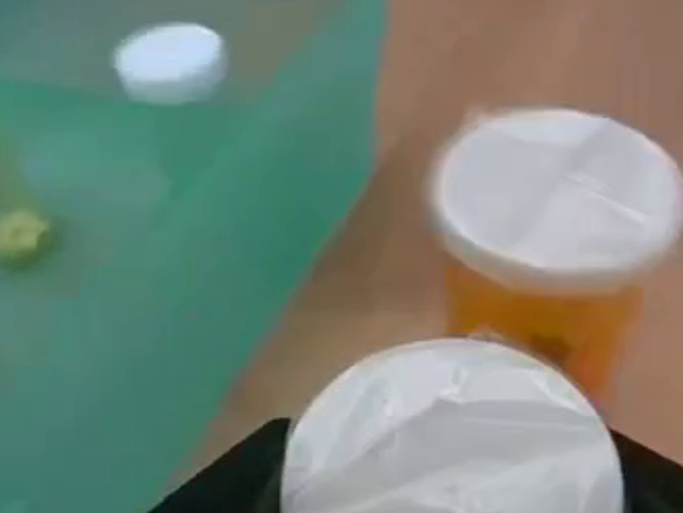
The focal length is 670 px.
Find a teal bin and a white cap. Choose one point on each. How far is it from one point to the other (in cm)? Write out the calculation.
Teal bin: at (73, 410), depth ≈ 12.0 cm
White cap: at (454, 476), depth ≈ 8.9 cm
Offset in the image plane ≈ 6.6 cm
Depth offset = 12.0 - 8.9 = 3.1 cm
Total distance = sqrt(offset in the image plane^2 + depth offset^2) = sqrt(6.6^2 + 3.1^2) = 7.3 cm
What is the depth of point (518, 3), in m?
0.303
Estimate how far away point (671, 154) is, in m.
0.232
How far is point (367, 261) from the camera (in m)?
0.210
